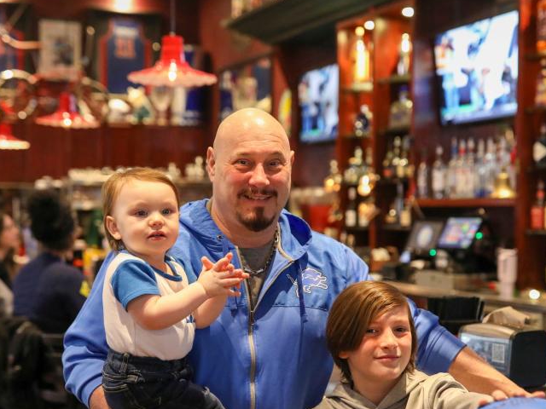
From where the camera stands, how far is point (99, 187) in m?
9.53

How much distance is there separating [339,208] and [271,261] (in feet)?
17.6

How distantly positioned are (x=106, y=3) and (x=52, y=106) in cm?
196

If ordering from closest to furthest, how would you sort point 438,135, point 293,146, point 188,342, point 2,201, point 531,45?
point 188,342, point 531,45, point 438,135, point 293,146, point 2,201

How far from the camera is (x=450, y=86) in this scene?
251 inches

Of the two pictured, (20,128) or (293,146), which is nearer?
(293,146)

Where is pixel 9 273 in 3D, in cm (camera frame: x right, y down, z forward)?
(-163, 43, 606)

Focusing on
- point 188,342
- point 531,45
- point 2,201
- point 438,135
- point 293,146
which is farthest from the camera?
point 2,201

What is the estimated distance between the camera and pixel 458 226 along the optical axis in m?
6.20

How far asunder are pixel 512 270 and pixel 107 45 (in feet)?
22.0

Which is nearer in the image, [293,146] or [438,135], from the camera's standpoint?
[438,135]

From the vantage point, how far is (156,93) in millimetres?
10717

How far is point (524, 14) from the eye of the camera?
17.8ft

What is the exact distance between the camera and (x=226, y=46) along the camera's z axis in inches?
413

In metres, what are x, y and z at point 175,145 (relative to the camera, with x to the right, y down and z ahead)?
(-1.09, -0.66, 10.99)

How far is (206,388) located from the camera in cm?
185

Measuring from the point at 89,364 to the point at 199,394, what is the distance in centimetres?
29

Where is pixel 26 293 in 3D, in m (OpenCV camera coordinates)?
(-1.09, 0.40, 4.32)

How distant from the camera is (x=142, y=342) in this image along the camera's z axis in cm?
174

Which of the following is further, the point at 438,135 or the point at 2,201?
the point at 2,201

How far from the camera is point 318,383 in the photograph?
6.51 ft

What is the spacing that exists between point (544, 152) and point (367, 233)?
219 centimetres

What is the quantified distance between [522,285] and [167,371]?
162 inches
